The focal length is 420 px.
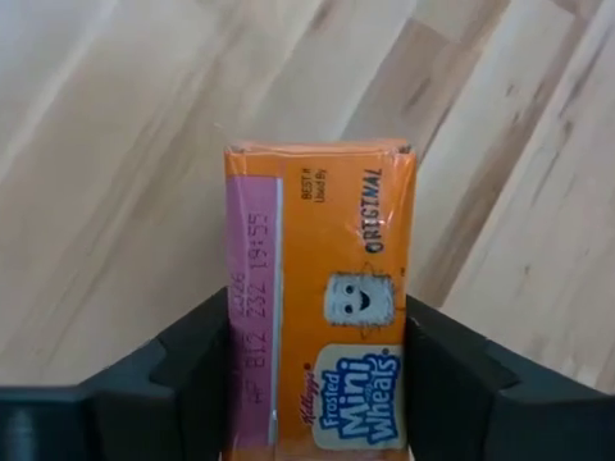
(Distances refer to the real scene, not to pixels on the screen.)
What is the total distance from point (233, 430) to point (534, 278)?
194 mm

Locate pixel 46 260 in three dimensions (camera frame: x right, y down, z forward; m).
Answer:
(-0.128, 0.015, 0.193)

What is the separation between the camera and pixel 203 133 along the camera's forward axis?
0.21m

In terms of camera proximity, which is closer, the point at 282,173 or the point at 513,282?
the point at 282,173

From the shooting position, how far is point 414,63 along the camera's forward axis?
226 millimetres

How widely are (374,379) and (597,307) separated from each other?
0.653 feet

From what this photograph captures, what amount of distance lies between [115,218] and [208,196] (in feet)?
0.15

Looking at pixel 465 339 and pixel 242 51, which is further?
pixel 242 51

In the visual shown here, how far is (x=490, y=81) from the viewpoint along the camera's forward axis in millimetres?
230

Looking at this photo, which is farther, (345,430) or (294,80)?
(294,80)

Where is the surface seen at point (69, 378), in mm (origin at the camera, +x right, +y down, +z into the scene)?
(-115, 71, 190)

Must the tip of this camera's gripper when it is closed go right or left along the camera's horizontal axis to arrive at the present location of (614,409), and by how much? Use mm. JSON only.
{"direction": "right", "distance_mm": 28}

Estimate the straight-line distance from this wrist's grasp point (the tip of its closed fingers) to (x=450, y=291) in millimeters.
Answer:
129

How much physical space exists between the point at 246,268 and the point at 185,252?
0.13m

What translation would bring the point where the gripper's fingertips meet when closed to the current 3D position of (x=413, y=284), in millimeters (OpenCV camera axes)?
(52, 8, 106)

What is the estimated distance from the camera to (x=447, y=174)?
0.731 feet

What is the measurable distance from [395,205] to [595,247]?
7.90 inches

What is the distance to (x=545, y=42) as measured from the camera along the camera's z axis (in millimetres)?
236

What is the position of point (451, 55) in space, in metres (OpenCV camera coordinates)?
(0.077, -0.094, 0.229)

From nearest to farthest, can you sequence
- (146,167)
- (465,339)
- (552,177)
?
(465,339) < (146,167) < (552,177)

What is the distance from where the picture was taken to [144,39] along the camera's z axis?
0.21m

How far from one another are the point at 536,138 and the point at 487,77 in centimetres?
4.2

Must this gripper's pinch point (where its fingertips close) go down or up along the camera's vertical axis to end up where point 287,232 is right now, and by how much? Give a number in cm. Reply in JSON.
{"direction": "up", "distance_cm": 2.0}

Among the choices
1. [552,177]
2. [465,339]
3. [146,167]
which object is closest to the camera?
[465,339]

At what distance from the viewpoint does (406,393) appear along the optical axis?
87mm

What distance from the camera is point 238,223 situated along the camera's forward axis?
0.08m

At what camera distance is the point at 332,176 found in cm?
8.1
